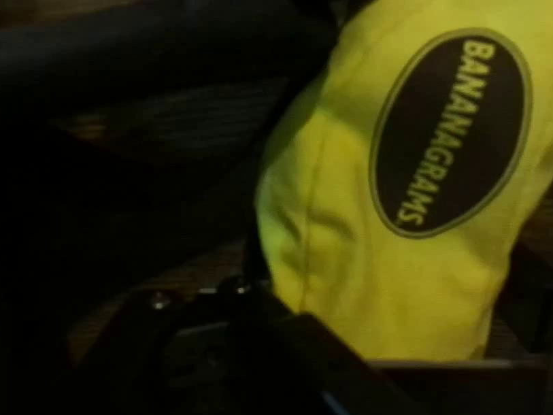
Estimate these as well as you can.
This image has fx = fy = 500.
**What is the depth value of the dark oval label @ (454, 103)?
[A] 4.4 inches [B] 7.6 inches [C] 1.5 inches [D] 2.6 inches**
A

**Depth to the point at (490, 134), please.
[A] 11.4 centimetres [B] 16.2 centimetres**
A

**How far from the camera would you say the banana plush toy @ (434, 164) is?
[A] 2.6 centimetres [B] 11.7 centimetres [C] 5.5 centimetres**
B

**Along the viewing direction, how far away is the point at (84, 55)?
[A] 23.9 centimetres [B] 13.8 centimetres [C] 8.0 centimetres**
C

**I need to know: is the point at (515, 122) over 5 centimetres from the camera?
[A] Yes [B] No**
A

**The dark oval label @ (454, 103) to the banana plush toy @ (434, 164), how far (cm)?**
1.5 centimetres

